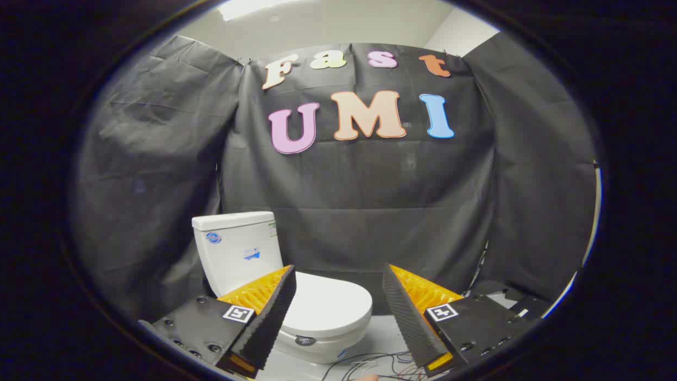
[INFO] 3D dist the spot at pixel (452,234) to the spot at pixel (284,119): 1.115 m
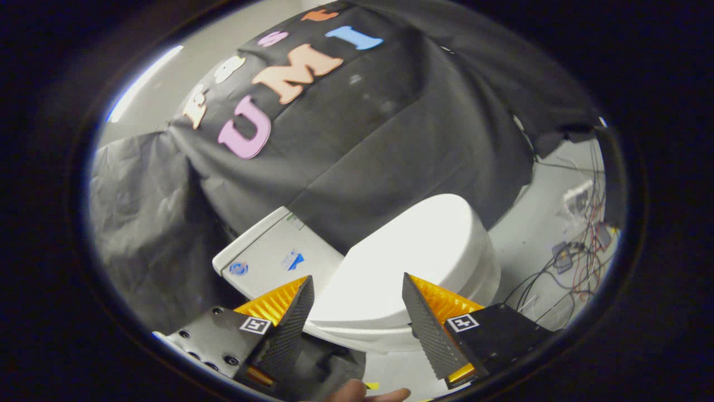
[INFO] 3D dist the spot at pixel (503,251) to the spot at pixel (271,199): 1.006 m
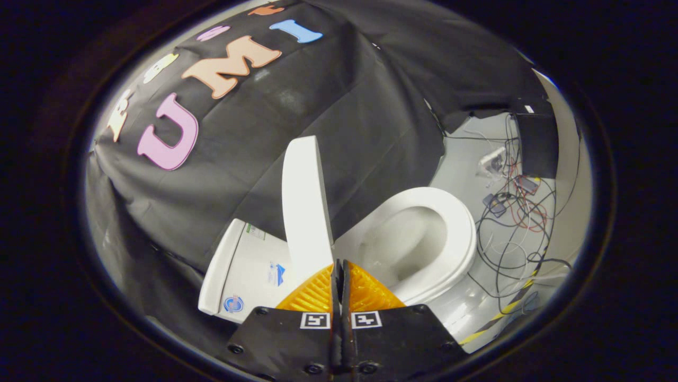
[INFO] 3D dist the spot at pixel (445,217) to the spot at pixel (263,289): 0.443 m
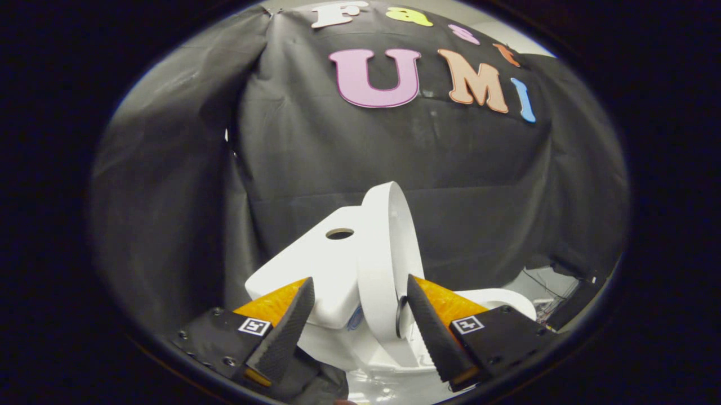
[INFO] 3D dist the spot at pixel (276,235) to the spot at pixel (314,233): 0.356 m
